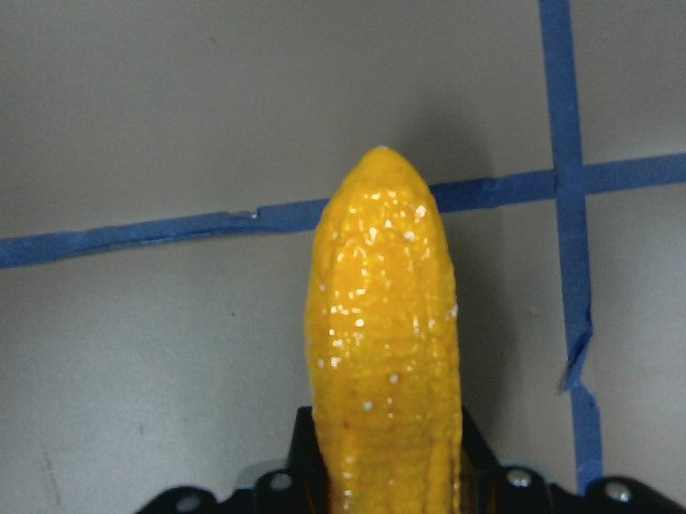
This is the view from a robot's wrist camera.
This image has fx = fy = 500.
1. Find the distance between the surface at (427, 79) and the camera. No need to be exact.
16cm.
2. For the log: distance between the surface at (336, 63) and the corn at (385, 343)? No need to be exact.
9cm.
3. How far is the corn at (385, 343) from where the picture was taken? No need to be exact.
13cm.
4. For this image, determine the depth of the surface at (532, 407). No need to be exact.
18cm.
